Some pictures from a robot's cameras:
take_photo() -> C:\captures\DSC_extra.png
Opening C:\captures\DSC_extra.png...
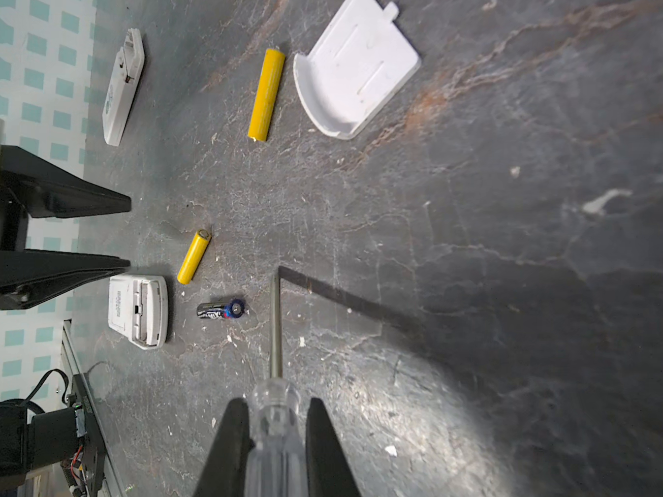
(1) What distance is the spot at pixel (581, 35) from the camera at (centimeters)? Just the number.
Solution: 9.2
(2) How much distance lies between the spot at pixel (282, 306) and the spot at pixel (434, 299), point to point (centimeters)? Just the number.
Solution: 7.7
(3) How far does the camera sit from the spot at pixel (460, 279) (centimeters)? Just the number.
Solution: 11.0
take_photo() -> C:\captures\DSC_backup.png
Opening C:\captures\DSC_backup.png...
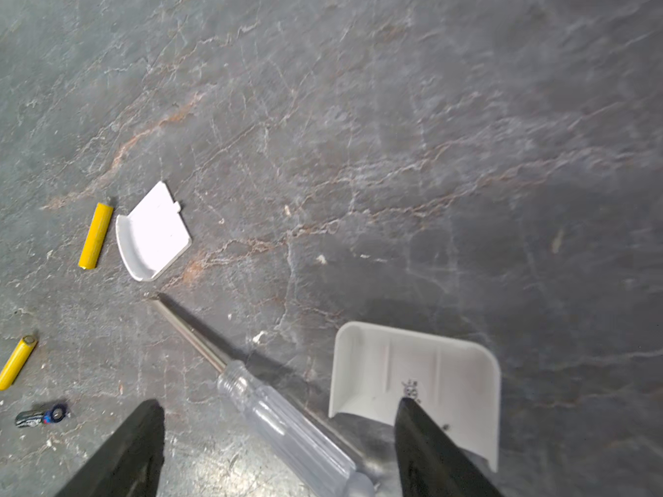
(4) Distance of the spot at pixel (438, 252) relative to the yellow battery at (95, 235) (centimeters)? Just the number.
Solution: 21.2
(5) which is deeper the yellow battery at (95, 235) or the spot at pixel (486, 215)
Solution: yellow battery at (95, 235)
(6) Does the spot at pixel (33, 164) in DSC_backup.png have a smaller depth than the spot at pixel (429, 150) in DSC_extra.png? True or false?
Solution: false
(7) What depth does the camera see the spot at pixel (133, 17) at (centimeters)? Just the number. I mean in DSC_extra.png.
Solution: 36.5
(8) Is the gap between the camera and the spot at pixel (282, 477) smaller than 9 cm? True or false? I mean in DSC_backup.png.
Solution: false
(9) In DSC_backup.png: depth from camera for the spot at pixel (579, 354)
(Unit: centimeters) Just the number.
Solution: 12.2
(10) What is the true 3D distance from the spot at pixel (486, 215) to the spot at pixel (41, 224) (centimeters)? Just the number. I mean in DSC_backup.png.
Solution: 31.6
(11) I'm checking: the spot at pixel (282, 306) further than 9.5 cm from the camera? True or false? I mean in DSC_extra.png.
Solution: true
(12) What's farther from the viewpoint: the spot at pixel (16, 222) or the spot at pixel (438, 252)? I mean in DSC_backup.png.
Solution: spot at pixel (16, 222)
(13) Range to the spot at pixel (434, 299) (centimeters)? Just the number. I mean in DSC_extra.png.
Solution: 11.5
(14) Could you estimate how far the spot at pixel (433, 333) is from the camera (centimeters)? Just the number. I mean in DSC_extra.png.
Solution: 11.6
